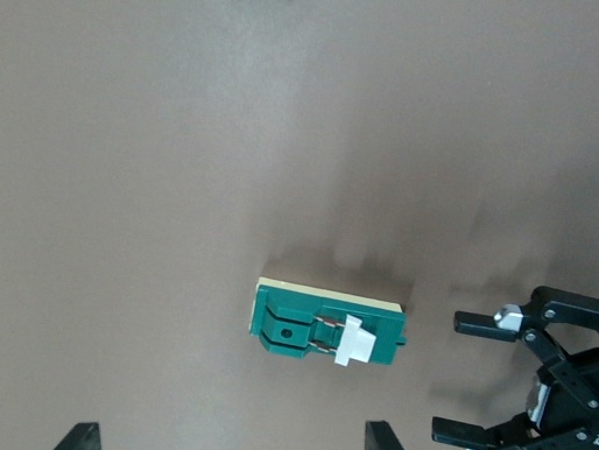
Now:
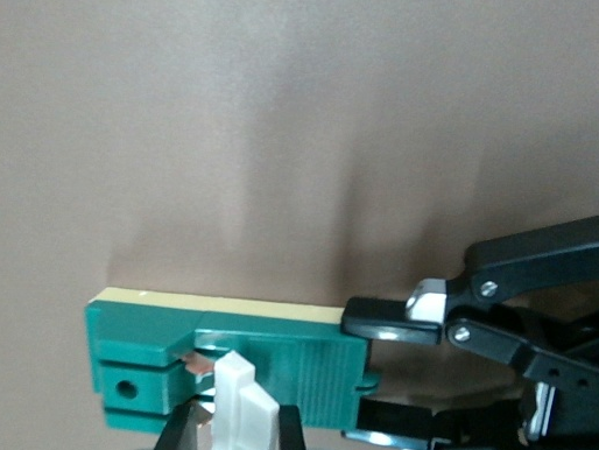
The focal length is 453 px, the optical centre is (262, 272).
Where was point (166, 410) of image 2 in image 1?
[305, 345]
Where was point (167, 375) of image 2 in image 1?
[310, 328]
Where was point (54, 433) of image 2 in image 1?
[203, 359]
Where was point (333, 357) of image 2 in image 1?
[388, 325]
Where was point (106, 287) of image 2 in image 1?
[260, 277]
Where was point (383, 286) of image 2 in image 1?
[413, 291]
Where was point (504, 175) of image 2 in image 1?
[480, 244]
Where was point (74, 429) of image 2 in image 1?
[216, 357]
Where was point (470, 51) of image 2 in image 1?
[473, 185]
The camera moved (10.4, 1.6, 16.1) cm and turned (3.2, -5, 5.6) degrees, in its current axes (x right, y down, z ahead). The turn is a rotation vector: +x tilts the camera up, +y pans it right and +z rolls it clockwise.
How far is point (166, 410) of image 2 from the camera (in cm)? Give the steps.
In image 1: (305, 345)
Lens distortion: small
Without the rotation = (305, 345) rotated by (-3.2, 5, -5.6) degrees = (354, 366)
Disparity in x = 354 − 166 = 188 px
Pixels from centre = 354 − 262 = 92 px
Depth = (focal length × move right − pixels from centre × move ahead) ÷ disparity = (453 × 10.4 − 92 × 16.1) ÷ 188 = (4711.2 − 1481.2) ÷ 188 = 3230 ÷ 188 = 17.2 cm
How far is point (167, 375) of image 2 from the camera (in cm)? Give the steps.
In image 1: (310, 328)
Lens distortion: small
Without the rotation = (310, 328) rotated by (-3.2, 5, -5.6) degrees = (358, 348)
Disparity in x = 358 − 167 = 191 px
Pixels from centre = 358 − 262 = 96 px
Depth = (focal length × move right − pixels from centre × move ahead) ÷ disparity = (453 × 10.4 − 96 × 16.1) ÷ 191 = (4711.2 − 1545.6) ÷ 191 = 3165.6 ÷ 191 = 16.6 cm
